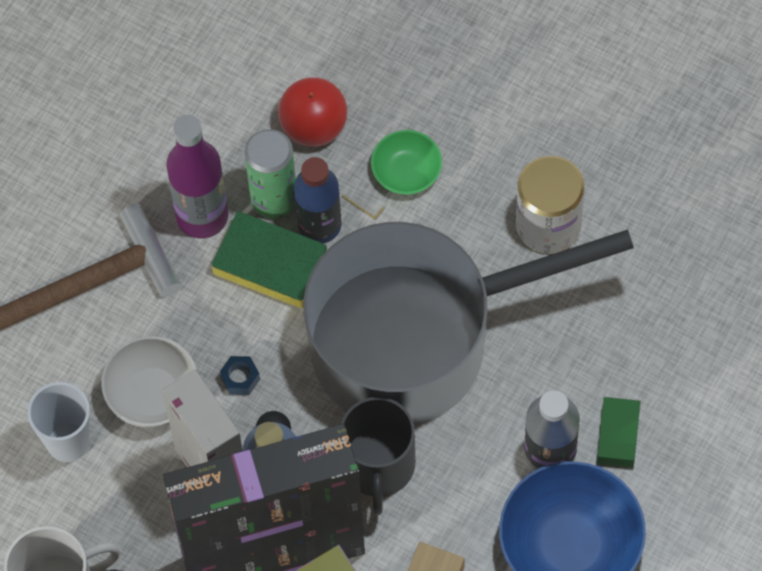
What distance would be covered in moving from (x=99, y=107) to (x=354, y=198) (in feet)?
1.04

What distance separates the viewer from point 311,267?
3757 mm

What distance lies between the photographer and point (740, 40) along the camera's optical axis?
3887 mm

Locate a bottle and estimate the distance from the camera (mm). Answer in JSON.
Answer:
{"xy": [196, 181], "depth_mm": 3669}

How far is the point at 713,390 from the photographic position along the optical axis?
3.72 metres

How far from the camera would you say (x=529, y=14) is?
12.813 ft

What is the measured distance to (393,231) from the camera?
12.134 ft

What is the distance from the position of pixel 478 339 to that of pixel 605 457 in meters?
0.20

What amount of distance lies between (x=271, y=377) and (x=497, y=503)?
29.0cm

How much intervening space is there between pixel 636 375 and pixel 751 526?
214mm

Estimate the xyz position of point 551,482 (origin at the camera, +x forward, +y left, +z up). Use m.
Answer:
(3.652, -0.185, -0.214)

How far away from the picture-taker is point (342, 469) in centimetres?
340.7

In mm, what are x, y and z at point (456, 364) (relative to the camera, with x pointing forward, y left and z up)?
(3734, -83, -88)

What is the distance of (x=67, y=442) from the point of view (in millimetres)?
3623

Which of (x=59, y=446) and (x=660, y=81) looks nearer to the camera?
(x=59, y=446)

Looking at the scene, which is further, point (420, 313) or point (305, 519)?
point (420, 313)

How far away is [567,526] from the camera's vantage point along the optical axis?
3.66 m
